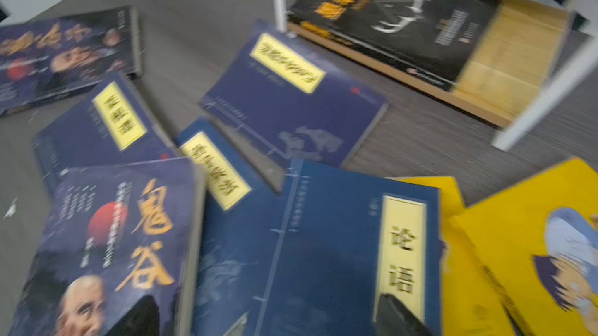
How far away along the pointing direction is the navy book @ (336, 263) from the gripper fingertips?
Options: 0.150 m | 0.036 m | 0.057 m | 0.093 m
Answer: 0.093 m
Looking at this frame, should the TCP go left to align with the navy book @ (336, 263)?
Options: Yes | No
Answer: No
